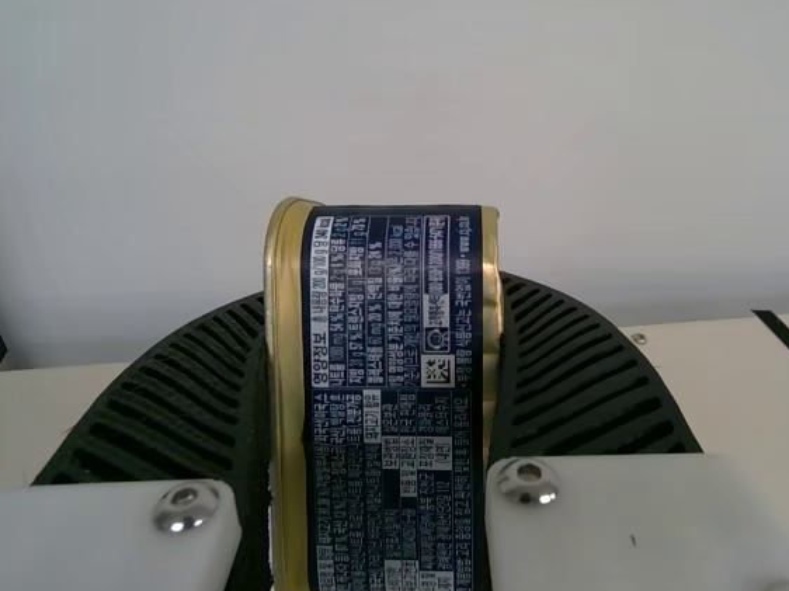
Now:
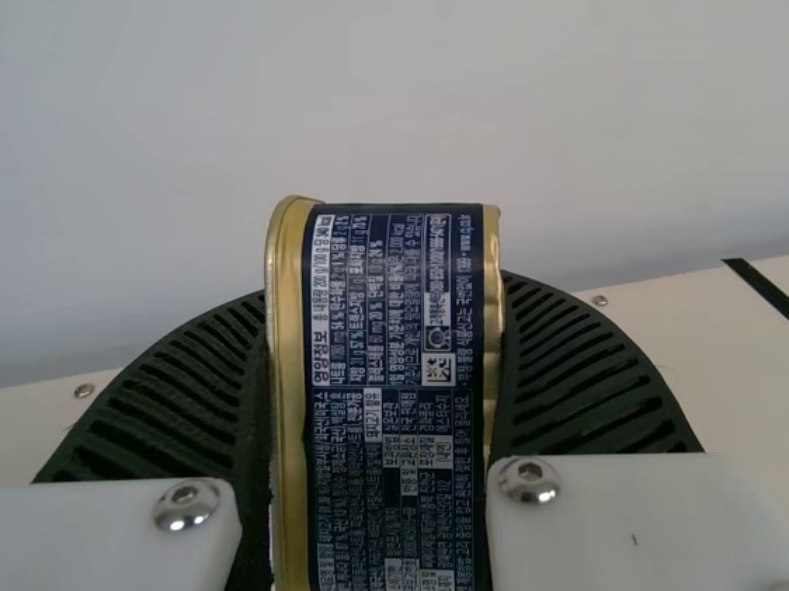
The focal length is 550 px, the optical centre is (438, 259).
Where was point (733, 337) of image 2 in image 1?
[761, 386]
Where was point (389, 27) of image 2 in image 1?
[484, 64]
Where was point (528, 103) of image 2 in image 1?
[596, 146]
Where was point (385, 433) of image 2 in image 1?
moved
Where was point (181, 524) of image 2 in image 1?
on the gripper
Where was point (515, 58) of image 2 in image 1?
[592, 104]
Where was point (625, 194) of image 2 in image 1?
[667, 238]
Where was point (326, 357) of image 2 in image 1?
moved
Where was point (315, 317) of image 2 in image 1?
moved
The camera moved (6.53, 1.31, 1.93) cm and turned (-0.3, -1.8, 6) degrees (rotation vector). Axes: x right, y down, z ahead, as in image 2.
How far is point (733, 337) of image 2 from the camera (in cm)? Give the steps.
In image 1: (761, 386)
Lens distortion: small
Corrected for the turn = (761, 386) rotated by (0.3, 1.8, -6) degrees = (796, 349)
Parallax in x = 796 - 733 = 63 px
Pixels from centre = 796 - 438 = 358 px
Depth = (focal length * move right - pixels from centre * move ahead) / parallax = (550 * 6.53 - 358 * 1.93) / 63 = (3591.5 - 690.94) / 63 = 2900.56 / 63 = 46.0 cm
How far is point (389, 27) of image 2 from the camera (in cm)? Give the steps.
In image 1: (484, 64)
Lens distortion: small
Corrected for the turn = (484, 64) rotated by (0.3, 1.8, -6) degrees = (481, 56)
Parallax in x = 481 - 389 = 92 px
Pixels from centre = 481 - 438 = 43 px
Depth = (focal length * move right - pixels from centre * move ahead) / parallax = (550 * 6.53 - 43 * 1.93) / 92 = (3591.5 - 82.99) / 92 = 3508.51 / 92 = 38.1 cm
